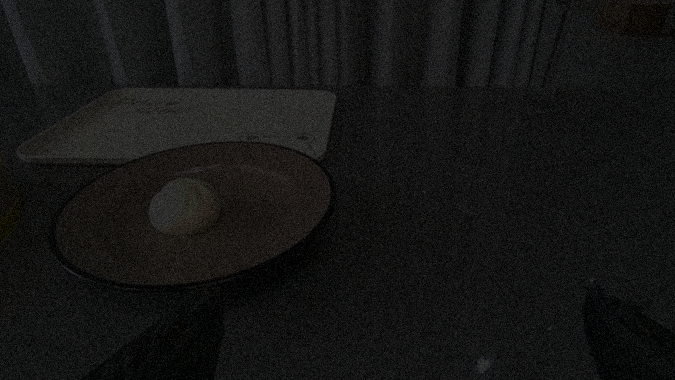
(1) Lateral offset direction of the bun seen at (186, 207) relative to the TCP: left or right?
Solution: left
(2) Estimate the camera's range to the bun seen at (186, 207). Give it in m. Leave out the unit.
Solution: 0.359
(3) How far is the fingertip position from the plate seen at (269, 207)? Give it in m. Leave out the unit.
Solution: 0.319
